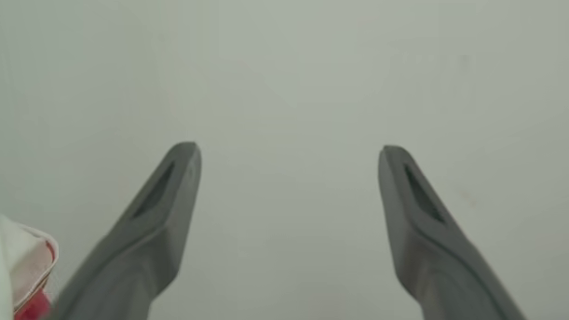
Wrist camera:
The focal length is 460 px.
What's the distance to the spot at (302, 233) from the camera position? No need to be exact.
62 centimetres.
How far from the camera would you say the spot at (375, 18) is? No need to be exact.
51 centimetres.
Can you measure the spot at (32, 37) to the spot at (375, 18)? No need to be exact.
46 centimetres.
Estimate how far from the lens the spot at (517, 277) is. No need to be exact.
57 centimetres.
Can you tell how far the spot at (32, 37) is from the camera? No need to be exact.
62 centimetres.
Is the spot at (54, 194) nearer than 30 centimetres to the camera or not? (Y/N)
N.
